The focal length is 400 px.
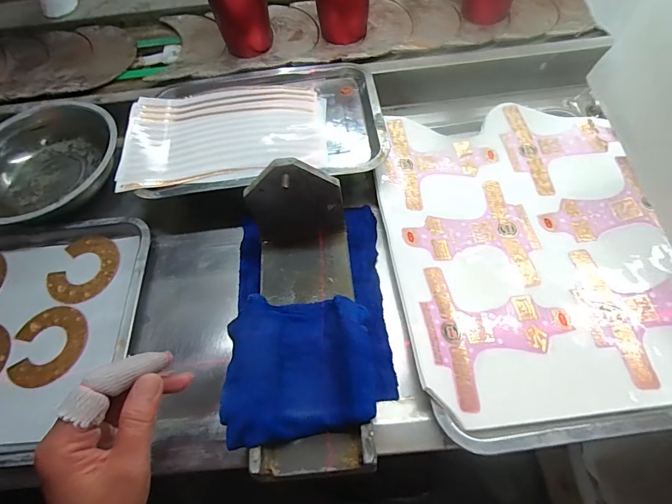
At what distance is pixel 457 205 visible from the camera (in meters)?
0.47

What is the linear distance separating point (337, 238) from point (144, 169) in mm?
256

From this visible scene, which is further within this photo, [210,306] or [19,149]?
[19,149]

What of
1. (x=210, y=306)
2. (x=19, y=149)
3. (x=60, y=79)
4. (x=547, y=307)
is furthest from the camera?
(x=60, y=79)

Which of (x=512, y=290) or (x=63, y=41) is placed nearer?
(x=512, y=290)

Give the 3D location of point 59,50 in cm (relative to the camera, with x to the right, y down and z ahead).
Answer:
(-49.2, -36.0, 68.0)

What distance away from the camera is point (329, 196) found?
40.9 centimetres

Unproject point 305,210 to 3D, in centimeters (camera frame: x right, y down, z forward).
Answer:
(-3.3, -4.6, 42.7)

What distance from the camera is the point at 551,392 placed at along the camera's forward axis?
36.2 centimetres

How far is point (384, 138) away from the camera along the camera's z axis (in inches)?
18.15

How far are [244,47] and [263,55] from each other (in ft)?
0.11

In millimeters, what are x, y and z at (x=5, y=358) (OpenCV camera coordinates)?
(-355, 113, 434)

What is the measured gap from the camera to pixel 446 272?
1.386ft

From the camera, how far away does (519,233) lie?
1.455ft

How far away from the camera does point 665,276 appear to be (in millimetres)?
400

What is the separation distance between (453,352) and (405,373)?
5.1cm

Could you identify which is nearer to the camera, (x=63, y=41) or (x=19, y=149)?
(x=19, y=149)

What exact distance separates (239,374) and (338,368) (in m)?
0.09

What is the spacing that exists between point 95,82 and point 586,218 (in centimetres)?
72.3

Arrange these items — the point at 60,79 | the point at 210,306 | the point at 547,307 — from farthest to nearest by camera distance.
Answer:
the point at 60,79, the point at 210,306, the point at 547,307

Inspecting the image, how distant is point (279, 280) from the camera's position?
43.4cm

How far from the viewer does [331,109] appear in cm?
51.2

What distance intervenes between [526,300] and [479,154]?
0.20 metres
